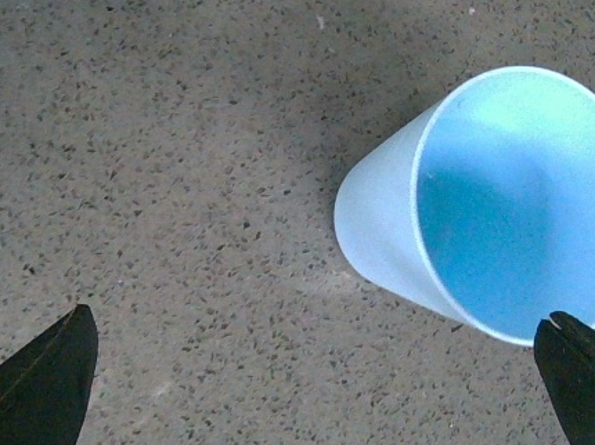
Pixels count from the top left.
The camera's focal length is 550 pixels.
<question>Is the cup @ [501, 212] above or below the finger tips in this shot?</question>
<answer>Above.</answer>
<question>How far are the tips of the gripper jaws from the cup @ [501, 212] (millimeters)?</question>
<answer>131 mm.</answer>
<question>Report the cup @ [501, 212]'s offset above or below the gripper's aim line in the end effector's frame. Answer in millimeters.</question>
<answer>32 mm down.</answer>
